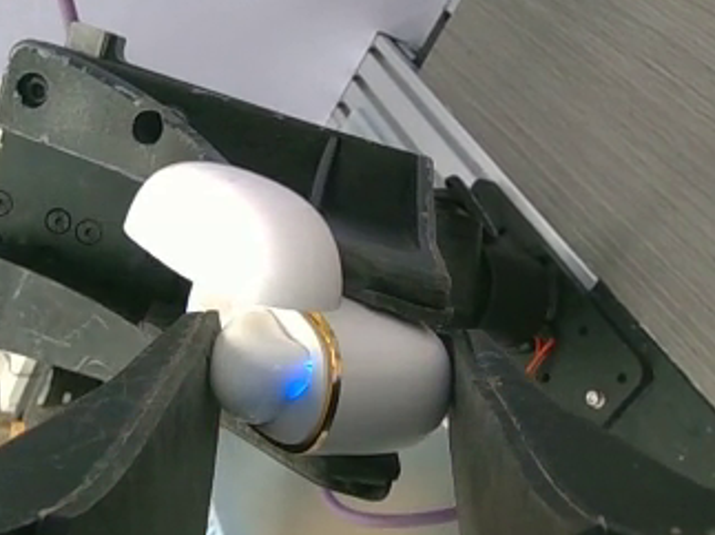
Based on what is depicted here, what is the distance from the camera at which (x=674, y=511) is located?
2.72 inches

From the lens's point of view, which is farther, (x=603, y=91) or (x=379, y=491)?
(x=603, y=91)

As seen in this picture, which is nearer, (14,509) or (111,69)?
(14,509)

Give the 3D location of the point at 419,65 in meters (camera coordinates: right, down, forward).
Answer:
(0.053, -0.173, 0.735)

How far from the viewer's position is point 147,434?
0.311 ft

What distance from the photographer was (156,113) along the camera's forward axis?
184 mm

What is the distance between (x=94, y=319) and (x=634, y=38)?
0.440 metres

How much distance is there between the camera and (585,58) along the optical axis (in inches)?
22.12

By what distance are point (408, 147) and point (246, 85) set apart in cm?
15.7

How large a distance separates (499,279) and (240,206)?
38.3 cm

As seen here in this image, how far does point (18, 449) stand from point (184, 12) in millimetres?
643

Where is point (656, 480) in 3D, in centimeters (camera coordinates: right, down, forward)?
(2.7, 2.0, 8.0)

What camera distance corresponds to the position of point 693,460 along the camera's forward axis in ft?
1.505

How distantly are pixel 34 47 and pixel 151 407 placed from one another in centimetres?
12.2

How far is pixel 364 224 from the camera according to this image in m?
0.189

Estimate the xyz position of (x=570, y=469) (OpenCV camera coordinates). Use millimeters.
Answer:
(20, 19, 83)

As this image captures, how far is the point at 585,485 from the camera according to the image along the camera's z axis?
0.078 metres

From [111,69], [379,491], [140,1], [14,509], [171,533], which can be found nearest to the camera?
[14,509]

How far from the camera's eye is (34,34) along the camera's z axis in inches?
25.34

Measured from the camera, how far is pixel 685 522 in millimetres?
66

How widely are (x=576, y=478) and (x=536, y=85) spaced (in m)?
0.545

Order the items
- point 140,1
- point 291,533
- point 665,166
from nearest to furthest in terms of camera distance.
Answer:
point 665,166
point 140,1
point 291,533

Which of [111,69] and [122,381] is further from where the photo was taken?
[111,69]
